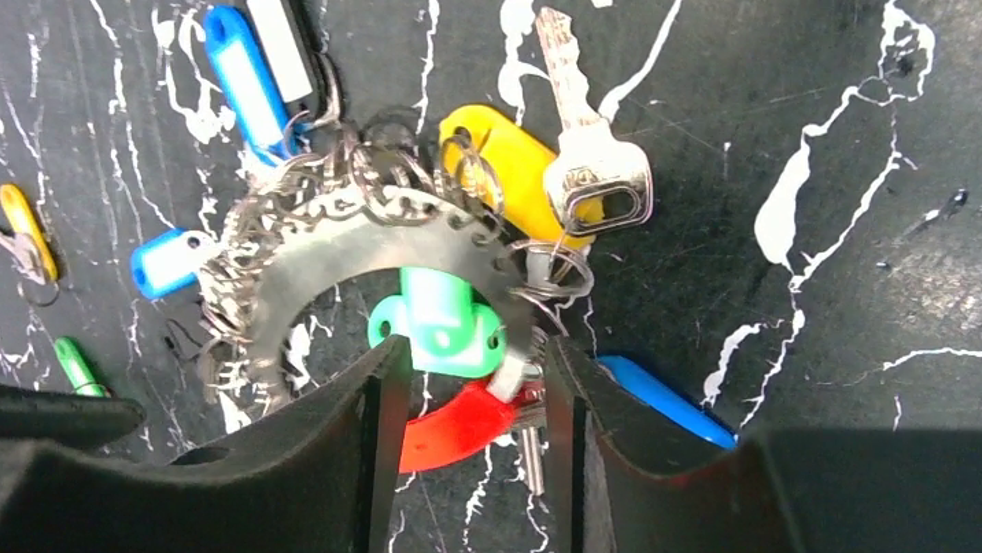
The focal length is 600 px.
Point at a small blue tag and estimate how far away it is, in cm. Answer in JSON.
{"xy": [172, 262], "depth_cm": 23.4}
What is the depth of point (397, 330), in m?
0.19
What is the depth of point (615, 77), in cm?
13.4
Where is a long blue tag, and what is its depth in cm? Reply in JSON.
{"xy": [246, 73], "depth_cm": 17.5}
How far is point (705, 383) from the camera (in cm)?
15.3
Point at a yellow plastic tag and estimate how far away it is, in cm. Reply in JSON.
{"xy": [505, 163], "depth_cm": 15.2}
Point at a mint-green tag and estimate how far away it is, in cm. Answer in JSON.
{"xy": [438, 328], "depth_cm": 17.2}
